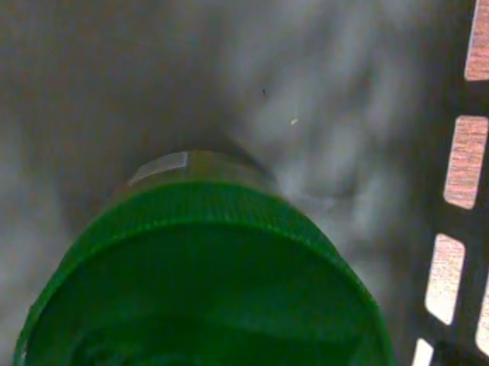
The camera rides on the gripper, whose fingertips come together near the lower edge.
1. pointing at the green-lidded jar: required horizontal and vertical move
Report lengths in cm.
0.2 to the right / 1.5 up
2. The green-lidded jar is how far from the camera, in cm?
7.9
